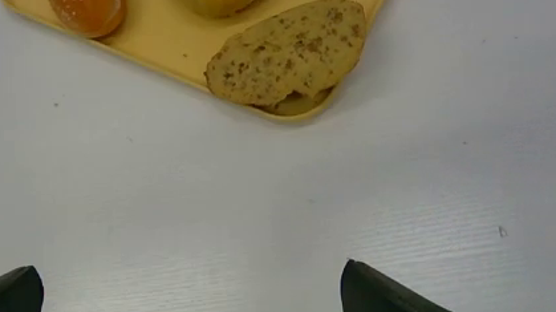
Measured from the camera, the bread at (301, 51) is 330 millimetres away.
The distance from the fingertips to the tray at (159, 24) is 300 millimetres.
